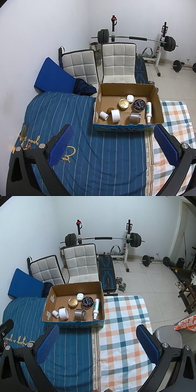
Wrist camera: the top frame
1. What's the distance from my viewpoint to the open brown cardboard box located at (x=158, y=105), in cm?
The range from the camera to the open brown cardboard box located at (x=158, y=105) is 49 cm.
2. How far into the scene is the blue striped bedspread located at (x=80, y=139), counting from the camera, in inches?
The blue striped bedspread located at (x=80, y=139) is at a depth of 18 in.
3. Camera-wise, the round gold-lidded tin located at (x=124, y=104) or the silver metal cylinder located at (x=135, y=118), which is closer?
Comparing how far the round gold-lidded tin located at (x=124, y=104) and the silver metal cylinder located at (x=135, y=118) are from the camera, the nearer is the silver metal cylinder.
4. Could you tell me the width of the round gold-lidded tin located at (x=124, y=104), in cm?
In reality, the round gold-lidded tin located at (x=124, y=104) is 6 cm wide.
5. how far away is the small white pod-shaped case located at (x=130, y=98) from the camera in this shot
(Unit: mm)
The small white pod-shaped case located at (x=130, y=98) appears at a camera distance of 598 mm.
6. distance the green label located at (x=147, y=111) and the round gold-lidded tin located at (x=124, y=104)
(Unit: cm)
As the crow flies, the green label located at (x=147, y=111) to the round gold-lidded tin located at (x=124, y=104) is 14 cm.
